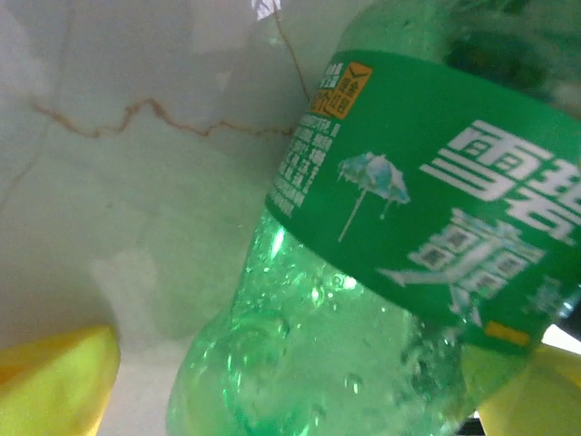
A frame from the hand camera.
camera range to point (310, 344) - 6.9 cm
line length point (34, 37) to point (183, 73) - 2.7 cm
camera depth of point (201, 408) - 8.8 cm
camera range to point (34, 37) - 6.5 cm
